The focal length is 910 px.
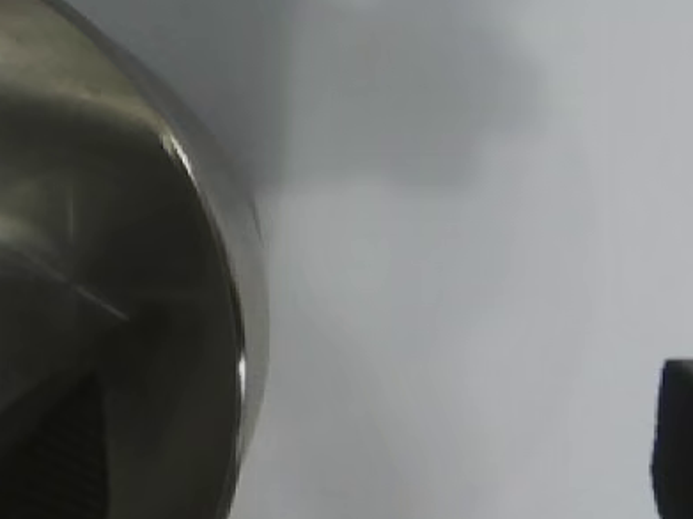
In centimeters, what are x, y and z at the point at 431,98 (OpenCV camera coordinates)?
(2.8, -5.4, 30.0)

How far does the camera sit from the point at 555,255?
29.5 cm

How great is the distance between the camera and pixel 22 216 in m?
0.323

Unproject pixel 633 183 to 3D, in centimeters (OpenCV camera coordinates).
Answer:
(9.1, -2.4, 28.8)

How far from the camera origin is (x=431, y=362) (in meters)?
0.306

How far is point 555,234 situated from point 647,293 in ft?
0.111

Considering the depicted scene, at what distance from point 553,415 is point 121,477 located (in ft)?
0.465

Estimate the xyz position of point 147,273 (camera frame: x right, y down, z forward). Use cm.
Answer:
(-6.9, 0.5, 31.8)

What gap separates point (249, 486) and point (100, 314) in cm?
7.9

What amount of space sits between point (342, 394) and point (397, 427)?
0.85 inches

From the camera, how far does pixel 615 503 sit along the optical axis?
0.296 metres

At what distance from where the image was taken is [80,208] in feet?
1.050

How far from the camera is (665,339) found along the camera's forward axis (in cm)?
28.9

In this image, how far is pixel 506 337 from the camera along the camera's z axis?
30.0 cm

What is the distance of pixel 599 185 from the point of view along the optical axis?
290mm

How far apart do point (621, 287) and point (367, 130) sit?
97mm

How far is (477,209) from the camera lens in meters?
0.299

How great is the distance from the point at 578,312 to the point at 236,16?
153 millimetres
